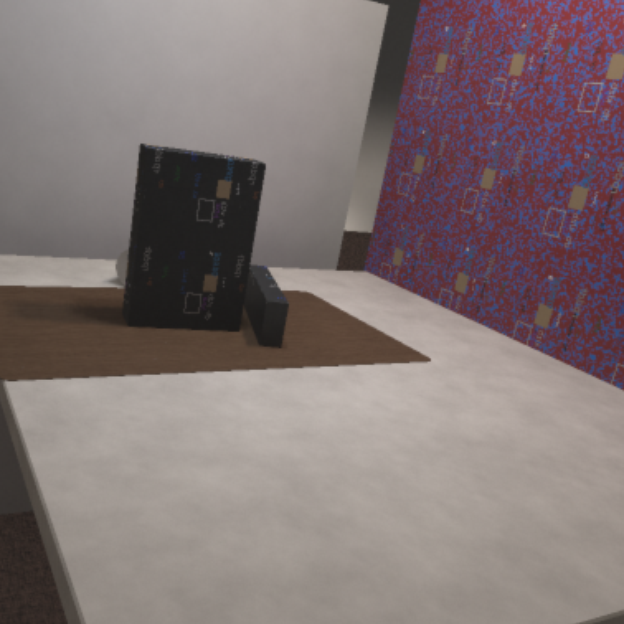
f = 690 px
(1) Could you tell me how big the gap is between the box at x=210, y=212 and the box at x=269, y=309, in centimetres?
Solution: 2.2
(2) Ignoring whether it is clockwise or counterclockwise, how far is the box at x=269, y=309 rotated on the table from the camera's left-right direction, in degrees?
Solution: 78
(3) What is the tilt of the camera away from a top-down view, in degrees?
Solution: 75
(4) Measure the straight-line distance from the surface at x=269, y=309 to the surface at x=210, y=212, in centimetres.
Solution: 15.2
